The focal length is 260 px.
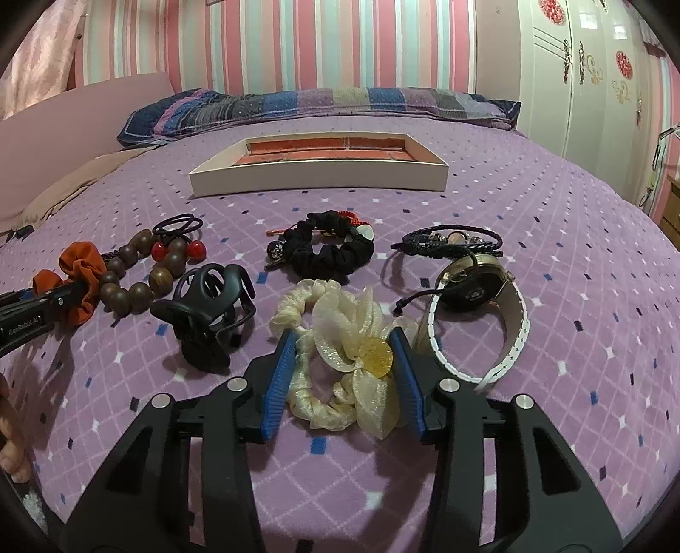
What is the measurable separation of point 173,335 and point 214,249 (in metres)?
0.09

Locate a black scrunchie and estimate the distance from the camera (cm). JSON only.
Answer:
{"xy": [327, 251], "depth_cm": 16.0}

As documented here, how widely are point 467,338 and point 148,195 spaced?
1.568 feet

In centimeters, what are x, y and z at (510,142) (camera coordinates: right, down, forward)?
(58.5, -44.1, 68.1)

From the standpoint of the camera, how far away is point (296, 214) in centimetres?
23.8

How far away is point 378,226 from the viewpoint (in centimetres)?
21.6

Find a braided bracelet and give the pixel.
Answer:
[446, 243]

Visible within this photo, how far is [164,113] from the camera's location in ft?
3.52

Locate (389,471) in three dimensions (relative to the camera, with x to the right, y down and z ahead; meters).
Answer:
(0.020, 0.083, 0.084)

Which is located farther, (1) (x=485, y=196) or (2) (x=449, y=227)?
(1) (x=485, y=196)

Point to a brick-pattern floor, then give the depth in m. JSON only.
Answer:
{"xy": [319, 172], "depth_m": 0.287}

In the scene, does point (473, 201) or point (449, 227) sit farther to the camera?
point (473, 201)

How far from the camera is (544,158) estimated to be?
1.792 feet

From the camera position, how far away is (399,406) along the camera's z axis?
0.293 ft

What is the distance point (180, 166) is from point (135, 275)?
0.45 metres

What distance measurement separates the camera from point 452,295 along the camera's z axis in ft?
0.45

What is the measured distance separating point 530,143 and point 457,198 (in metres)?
0.93

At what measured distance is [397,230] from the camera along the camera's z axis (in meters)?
0.21

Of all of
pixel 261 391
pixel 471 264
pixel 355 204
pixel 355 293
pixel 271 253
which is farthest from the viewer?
pixel 355 204

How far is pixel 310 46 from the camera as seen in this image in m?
1.26

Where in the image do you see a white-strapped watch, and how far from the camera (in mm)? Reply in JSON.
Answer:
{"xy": [480, 306], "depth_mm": 143}
